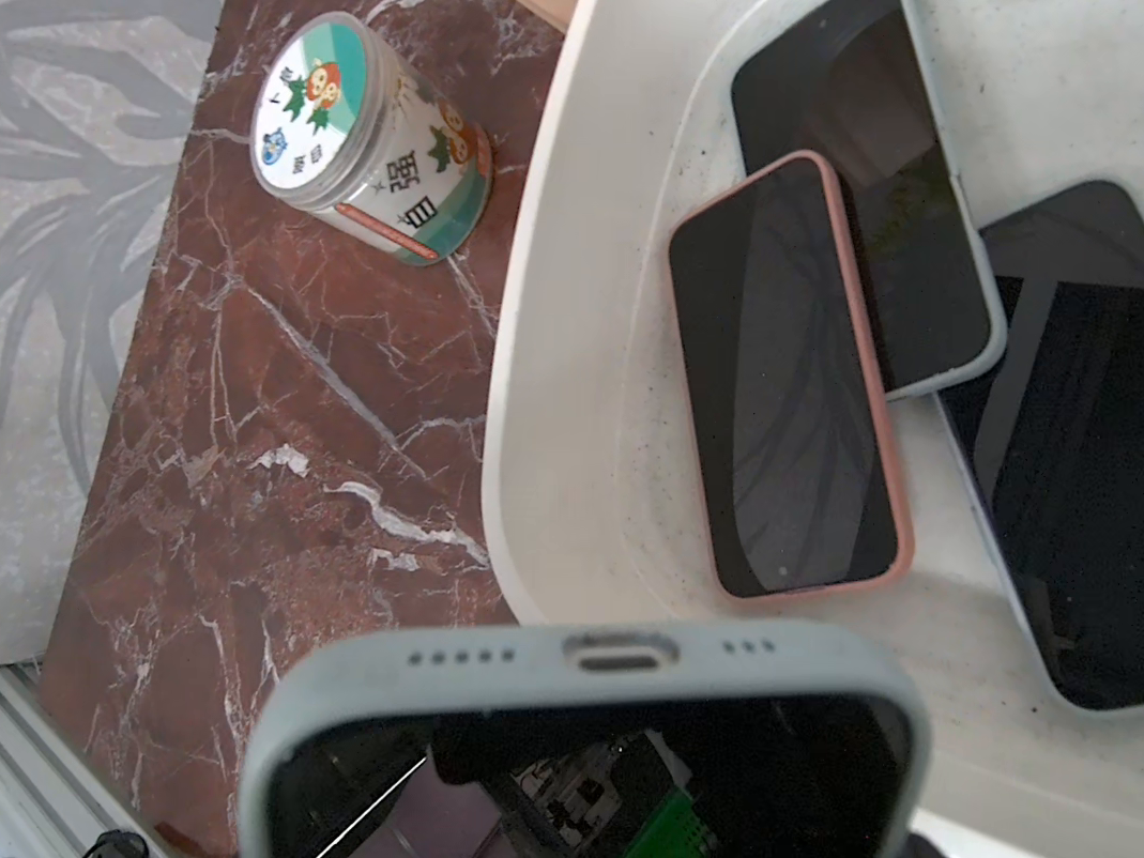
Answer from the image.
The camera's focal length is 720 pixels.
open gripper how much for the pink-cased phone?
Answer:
about 7.4 cm
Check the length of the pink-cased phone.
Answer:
about 14.6 cm
